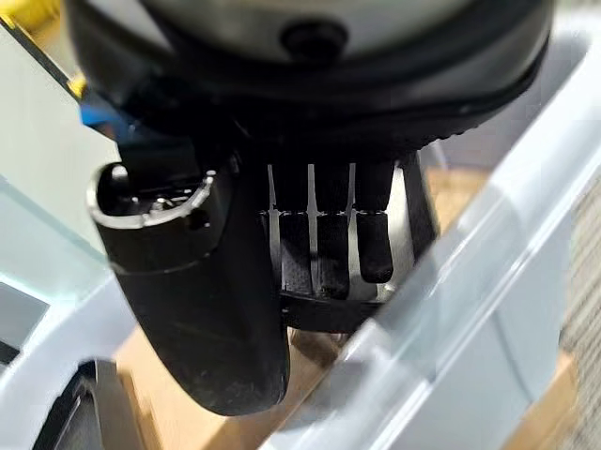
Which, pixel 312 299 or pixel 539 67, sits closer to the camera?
pixel 539 67

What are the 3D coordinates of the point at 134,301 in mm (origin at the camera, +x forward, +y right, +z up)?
(63, -36, -15)

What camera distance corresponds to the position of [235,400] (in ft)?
0.275

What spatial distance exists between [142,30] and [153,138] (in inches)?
0.78

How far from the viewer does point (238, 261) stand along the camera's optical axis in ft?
0.209

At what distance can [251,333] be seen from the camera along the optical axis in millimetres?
71

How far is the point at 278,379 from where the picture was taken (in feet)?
0.279

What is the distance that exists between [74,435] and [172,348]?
0.343 metres

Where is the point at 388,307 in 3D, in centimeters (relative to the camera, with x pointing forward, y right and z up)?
(10.7, 3.4, -2.8)

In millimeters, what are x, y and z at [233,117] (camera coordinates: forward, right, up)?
(55, -13, 23)

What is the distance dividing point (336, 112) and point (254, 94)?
15 mm

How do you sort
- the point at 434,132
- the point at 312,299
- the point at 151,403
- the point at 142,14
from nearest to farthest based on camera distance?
the point at 142,14 < the point at 434,132 < the point at 312,299 < the point at 151,403

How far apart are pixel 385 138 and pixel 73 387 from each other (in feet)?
1.426

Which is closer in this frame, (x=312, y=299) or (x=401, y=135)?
(x=401, y=135)

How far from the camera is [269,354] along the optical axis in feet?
0.258

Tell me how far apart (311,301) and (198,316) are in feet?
0.112

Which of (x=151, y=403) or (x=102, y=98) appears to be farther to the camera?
(x=151, y=403)

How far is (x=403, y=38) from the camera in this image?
0.043m

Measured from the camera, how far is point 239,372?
0.077m

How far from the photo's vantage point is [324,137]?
61 millimetres

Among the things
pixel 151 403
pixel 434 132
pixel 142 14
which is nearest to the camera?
pixel 142 14

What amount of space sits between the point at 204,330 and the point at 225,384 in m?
0.023

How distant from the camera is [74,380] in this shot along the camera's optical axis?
0.334 metres
